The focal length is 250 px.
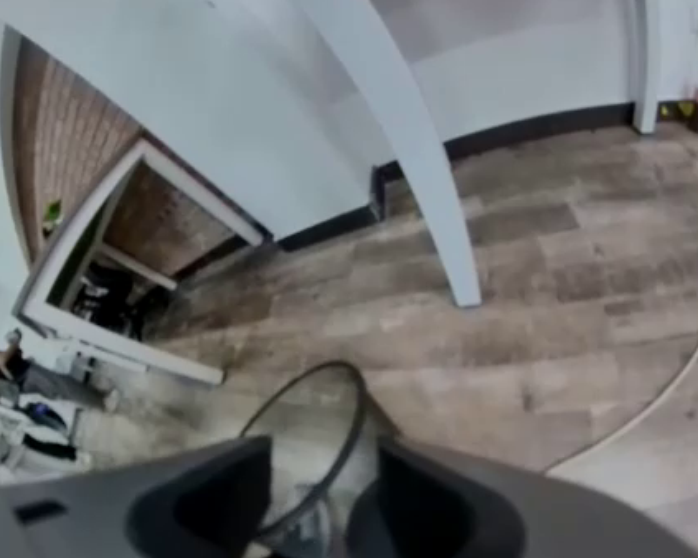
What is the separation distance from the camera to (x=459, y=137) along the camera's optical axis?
2.389ft

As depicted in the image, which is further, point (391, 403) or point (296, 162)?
point (296, 162)

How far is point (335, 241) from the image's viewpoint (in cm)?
89.4

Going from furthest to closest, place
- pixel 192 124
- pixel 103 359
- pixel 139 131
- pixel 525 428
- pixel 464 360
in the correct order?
pixel 103 359
pixel 139 131
pixel 192 124
pixel 464 360
pixel 525 428

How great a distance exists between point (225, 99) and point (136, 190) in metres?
0.87

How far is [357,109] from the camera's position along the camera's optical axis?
702mm

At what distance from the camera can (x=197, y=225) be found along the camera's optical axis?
1190mm

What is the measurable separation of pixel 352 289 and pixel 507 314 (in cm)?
41.7

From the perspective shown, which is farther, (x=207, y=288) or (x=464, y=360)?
(x=207, y=288)

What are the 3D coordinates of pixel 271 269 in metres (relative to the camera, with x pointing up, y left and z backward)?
(0.044, 0.330, -1.029)

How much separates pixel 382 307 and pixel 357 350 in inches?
5.15

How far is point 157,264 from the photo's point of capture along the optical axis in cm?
152.6

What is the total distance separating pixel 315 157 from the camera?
2.175 feet

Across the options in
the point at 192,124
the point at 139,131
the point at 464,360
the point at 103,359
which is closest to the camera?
the point at 464,360

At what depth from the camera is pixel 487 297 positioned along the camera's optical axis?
20.67 inches

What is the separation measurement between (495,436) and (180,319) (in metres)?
1.67

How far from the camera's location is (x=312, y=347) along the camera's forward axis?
69.9 centimetres

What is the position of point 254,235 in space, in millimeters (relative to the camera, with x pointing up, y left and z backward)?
(227, 464, -1183)

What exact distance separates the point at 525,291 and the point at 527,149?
508mm

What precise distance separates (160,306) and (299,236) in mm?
1617

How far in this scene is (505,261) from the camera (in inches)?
21.50

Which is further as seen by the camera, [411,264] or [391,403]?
[411,264]

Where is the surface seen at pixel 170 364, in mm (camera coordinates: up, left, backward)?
(-280, 613, -689)
